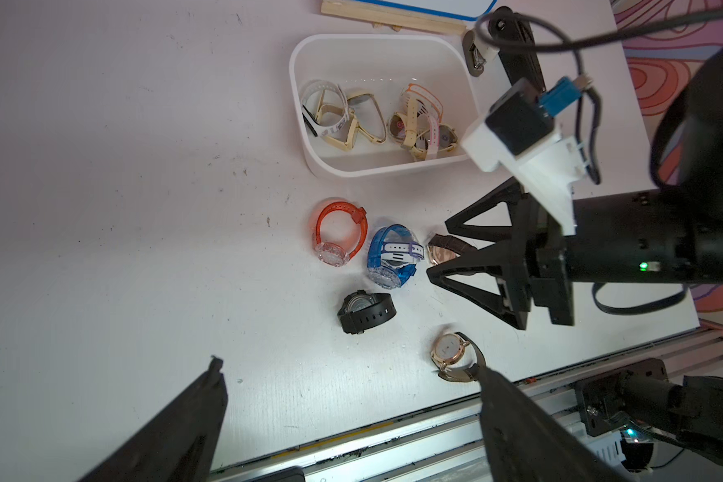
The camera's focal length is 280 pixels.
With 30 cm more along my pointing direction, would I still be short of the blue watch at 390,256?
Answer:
No
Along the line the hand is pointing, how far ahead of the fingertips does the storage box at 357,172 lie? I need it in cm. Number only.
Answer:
24.4
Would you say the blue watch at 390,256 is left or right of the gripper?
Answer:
right
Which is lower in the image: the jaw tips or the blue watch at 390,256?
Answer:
The jaw tips
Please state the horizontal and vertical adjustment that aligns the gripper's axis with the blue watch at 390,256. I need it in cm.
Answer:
right: 5.1 / down: 8.8
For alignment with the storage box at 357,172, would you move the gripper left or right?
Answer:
right
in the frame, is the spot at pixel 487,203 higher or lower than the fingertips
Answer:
Higher
